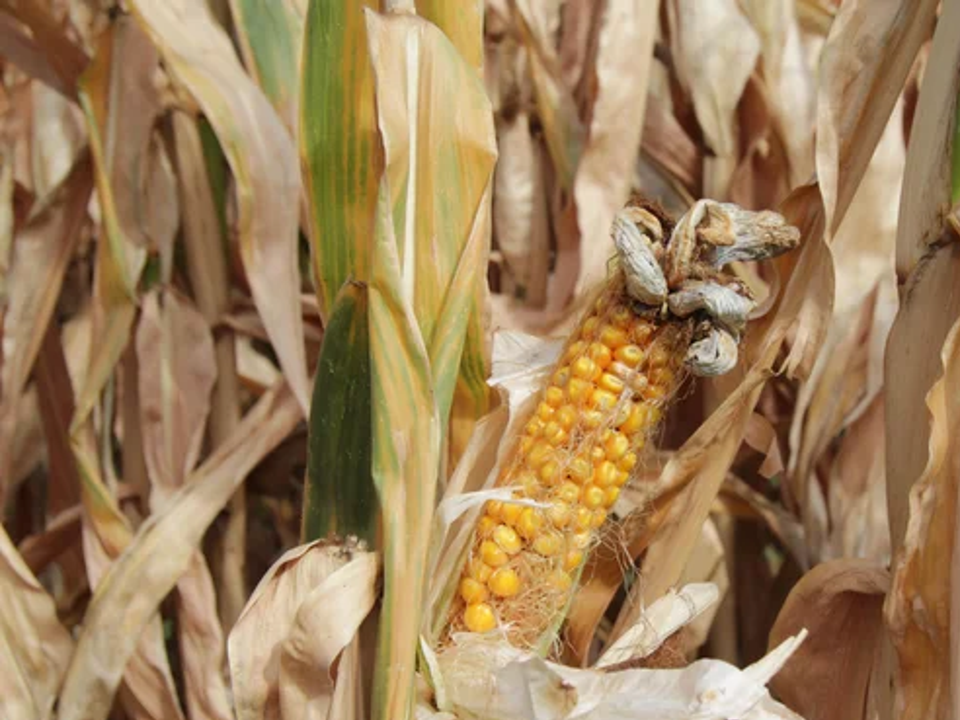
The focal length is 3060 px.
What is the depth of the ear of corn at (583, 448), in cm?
120.4
